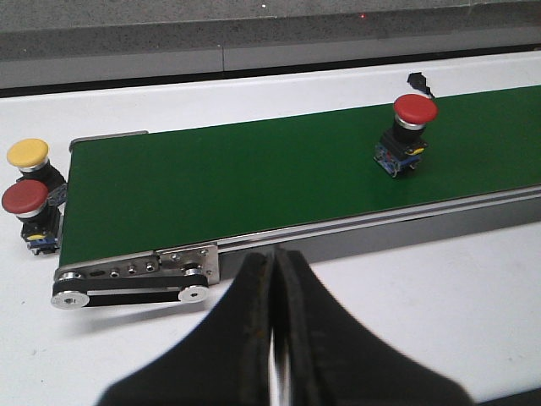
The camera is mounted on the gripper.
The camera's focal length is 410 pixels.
- Would pushing the red button located at x=416, y=109 to the left, as seen from the camera, move it toward the yellow button located at x=29, y=152?
- yes
- Pushing the red button located at x=416, y=109 in a straight line until it touches the yellow button located at x=29, y=152: which way does the red button located at x=416, y=109 travel in the camera's view, left or right?
- left
